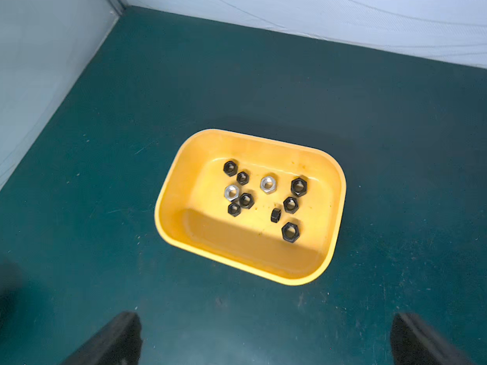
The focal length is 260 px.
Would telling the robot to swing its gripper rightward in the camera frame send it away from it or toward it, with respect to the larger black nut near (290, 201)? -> toward it
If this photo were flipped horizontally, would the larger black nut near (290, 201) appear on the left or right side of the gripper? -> left
